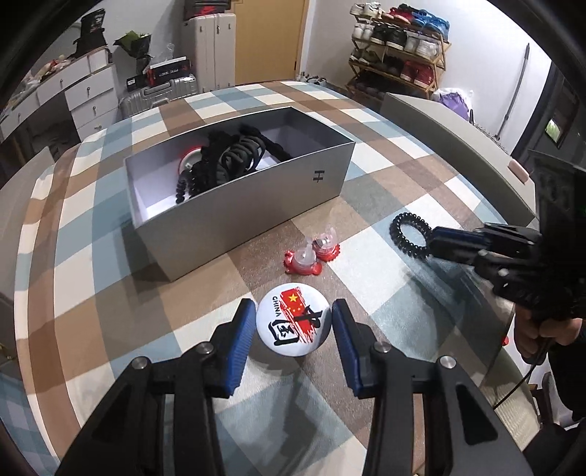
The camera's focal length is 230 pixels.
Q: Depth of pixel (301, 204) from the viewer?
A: approx. 19.3 centimetres
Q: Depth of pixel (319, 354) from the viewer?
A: approx. 13.6 centimetres
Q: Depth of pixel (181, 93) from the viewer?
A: approx. 91.8 centimetres
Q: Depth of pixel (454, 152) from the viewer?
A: approx. 32.8 centimetres
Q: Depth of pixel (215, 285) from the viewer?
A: approx. 15.6 centimetres
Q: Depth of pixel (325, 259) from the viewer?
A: approx. 17.7 centimetres
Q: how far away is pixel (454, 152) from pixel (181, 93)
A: approx. 130.9 centimetres
